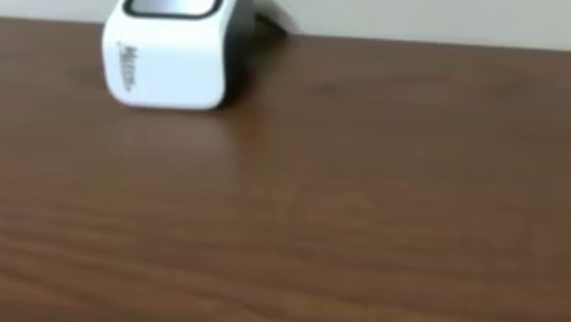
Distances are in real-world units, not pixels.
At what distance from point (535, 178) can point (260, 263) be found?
0.175 m

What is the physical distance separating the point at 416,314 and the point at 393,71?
0.884ft

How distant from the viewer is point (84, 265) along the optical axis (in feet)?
1.276

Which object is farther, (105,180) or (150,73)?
(150,73)

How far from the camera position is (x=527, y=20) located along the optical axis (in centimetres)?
56.0

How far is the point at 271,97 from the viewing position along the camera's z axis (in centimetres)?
53.4

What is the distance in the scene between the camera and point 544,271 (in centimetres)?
34.1

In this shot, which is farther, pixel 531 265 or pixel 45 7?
pixel 45 7

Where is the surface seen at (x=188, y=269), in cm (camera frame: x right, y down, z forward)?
(-4.7, 5.6, 37.6)

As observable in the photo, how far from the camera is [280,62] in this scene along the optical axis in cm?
58.5

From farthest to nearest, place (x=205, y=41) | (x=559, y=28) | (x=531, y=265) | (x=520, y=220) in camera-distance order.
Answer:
(x=559, y=28) → (x=205, y=41) → (x=520, y=220) → (x=531, y=265)

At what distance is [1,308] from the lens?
1.206ft

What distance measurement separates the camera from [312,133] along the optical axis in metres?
0.482

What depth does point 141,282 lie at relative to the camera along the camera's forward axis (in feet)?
1.220

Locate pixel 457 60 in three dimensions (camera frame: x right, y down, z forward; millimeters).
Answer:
(143, -83, 560)

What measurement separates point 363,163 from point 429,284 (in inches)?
4.70

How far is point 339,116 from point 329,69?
0.080 metres

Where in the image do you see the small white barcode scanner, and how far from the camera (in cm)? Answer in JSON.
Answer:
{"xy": [177, 28], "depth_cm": 49.8}
